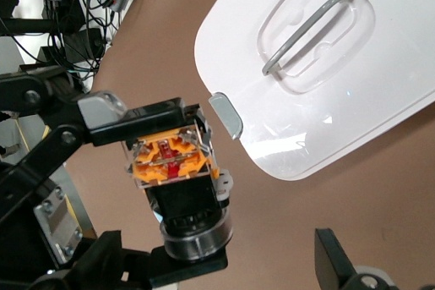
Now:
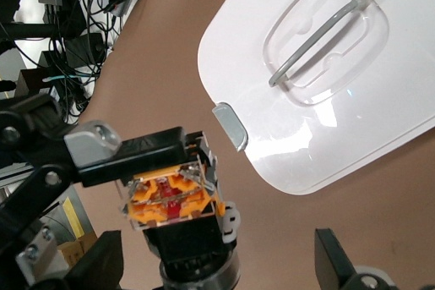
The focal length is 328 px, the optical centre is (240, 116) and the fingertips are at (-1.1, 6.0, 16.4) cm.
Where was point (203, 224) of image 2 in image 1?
[199, 183]
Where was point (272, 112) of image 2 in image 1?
[266, 100]
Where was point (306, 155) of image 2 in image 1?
[298, 141]
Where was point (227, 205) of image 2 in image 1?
[221, 172]
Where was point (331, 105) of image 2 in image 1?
[321, 92]
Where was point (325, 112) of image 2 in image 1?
[316, 99]
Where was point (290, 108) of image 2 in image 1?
[283, 96]
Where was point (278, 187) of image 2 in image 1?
[271, 173]
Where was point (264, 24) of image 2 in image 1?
[258, 16]
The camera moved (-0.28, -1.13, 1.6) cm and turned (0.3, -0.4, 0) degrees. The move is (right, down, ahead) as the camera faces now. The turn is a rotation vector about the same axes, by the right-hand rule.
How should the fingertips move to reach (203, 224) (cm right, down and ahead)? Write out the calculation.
Match in image 1: (199, 183)
Lens distortion: small
Corrected for the turn = (199, 183) rotated by (-0.3, 0.4, 0) degrees = (201, 185)
Disparity in y = 185 - 224 = -39 px
Pixels from centre = 185 - 116 = 69 px
Depth = (focal length · move down - pixels from centre · move ahead) / disparity = (328 · (-1.13) - 69 · 1.6) / (-39) = (-370.64 - 110.4) / (-39) = -481.04 / (-39) = 12.3 cm
Right of the camera = (x - centre x) · depth / focal length = (203 - 240) · 12.3 / 328 = -1.4 cm
Down from the camera = (y - centre y) · depth / focal length = (224 - 116) · 12.3 / 328 = 4.1 cm
Offset = (right, down, depth) - fingertips = (-1.4, 4.1, 12.3) - (-1.1, 6.0, 16.4) = (-0.3, -1.9, -4.1) cm
Between the fingers? no
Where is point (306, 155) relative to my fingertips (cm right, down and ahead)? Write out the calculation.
Match in image 1: (298, 141)
Lens distortion: small
Corrected for the turn = (298, 141) rotated by (-0.3, 0.4, 0) degrees = (300, 143)
Disparity in y = 143 - 155 = -12 px
Pixels from centre = 143 - 116 = 27 px
Depth = (focal length · move down - pixels from centre · move ahead) / disparity = (328 · (-1.13) - 27 · 1.6) / (-12) = (-370.64 - 43.2) / (-12) = -413.84 / (-12) = 34.5 cm
Right of the camera = (x - centre x) · depth / focal length = (306 - 240) · 34.5 / 328 = 6.9 cm
Down from the camera = (y - centre y) · depth / focal length = (155 - 116) · 34.5 / 328 = 4.1 cm
Offset = (right, down, depth) - fingertips = (6.9, 4.1, 34.5) - (-1.1, 6.0, 16.4) = (8.0, -1.9, 18.1) cm
Between the fingers? no
